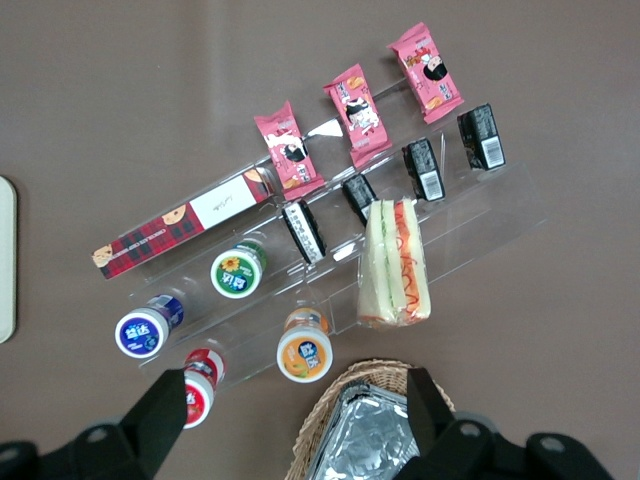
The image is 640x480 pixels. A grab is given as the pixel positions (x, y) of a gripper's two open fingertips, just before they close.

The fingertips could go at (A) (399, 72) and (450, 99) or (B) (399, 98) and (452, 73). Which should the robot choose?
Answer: B

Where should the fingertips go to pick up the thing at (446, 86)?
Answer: [[396, 97], [454, 74]]

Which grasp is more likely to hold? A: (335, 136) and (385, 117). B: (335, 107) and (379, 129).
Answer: A

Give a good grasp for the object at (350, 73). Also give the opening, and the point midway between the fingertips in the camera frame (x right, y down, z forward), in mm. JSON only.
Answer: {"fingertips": [[335, 128], [379, 108]], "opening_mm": 68, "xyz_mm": [46, -171, 539]}

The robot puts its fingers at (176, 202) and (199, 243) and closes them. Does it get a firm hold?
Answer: Yes

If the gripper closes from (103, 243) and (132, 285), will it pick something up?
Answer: No

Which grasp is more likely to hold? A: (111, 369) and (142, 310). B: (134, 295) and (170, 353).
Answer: B

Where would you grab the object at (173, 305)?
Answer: [[129, 302], [171, 349]]

